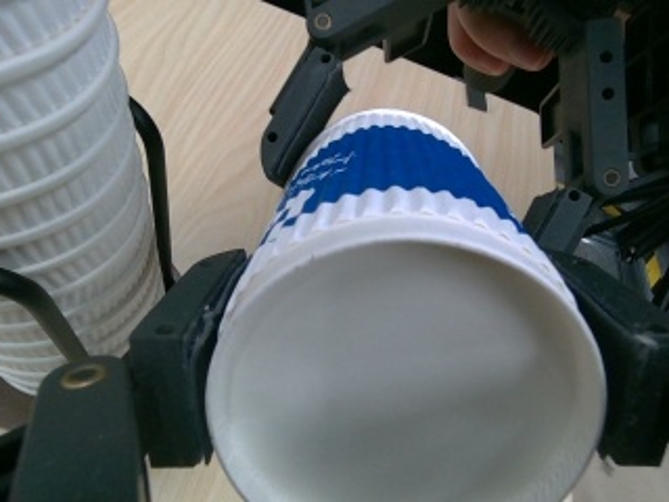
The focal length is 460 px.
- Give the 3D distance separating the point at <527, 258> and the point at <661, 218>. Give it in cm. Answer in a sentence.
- Measured point to point, the point at <527, 258> and the point at <661, 218> are 141.3 cm apart.
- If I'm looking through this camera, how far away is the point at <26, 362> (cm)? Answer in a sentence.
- From the lens, the point at <26, 362> is about 16.9 cm away.
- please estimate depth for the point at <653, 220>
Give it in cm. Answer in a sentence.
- Seen from the camera, the point at <653, 220> lies at a depth of 121.8 cm.
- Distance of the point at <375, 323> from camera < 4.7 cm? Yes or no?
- No
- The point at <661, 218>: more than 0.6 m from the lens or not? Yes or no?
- Yes
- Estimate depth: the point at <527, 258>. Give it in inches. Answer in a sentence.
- Measured from the camera, the point at <527, 258> is 2.5 in away.
